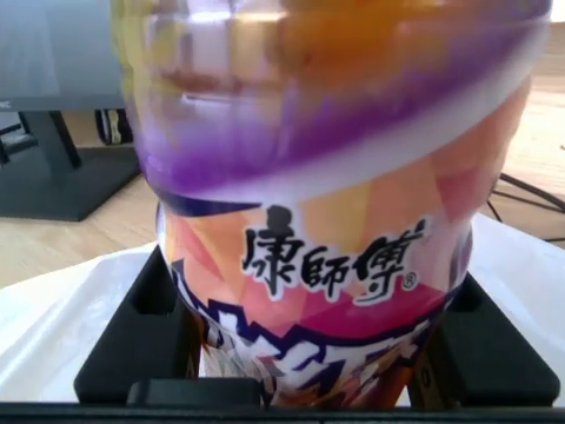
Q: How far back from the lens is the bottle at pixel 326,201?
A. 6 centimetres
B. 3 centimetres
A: A. 6 centimetres
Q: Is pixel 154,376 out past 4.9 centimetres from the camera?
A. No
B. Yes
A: B. Yes
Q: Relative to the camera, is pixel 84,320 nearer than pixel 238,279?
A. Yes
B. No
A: B. No
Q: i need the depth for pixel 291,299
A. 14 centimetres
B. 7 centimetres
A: B. 7 centimetres
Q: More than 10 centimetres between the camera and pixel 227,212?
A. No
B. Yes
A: A. No
